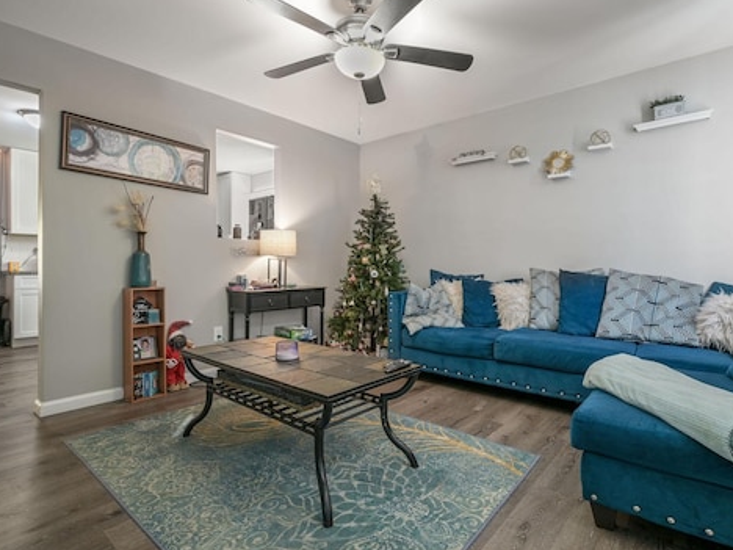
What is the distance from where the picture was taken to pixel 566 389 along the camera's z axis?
9.23 ft

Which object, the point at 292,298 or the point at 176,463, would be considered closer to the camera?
the point at 176,463

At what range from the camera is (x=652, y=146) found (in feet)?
10.6

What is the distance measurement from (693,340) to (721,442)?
178 cm

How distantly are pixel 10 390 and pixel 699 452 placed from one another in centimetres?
460

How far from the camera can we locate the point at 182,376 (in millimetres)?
3499

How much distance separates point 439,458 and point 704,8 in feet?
10.5

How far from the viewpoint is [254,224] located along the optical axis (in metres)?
6.30

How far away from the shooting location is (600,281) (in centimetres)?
321

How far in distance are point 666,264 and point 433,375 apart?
2153 millimetres

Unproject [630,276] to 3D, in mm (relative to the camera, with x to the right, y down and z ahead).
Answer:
(2068, 7, 3087)

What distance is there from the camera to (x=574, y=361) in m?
2.74

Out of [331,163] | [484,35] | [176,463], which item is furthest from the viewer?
[331,163]

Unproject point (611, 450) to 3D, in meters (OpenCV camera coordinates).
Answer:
(0.94, 0.67, 1.54)

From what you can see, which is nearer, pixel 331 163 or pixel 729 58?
pixel 729 58

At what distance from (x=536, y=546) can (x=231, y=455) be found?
157cm

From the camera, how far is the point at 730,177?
2911mm

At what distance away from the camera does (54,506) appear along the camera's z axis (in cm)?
184

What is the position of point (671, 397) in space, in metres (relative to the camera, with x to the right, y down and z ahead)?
(1.15, 0.46, 1.50)

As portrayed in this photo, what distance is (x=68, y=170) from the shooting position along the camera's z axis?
9.79ft

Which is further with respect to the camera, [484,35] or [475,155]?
[475,155]

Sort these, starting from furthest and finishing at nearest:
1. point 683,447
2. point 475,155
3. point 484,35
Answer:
point 475,155
point 484,35
point 683,447

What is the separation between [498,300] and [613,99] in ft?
6.57
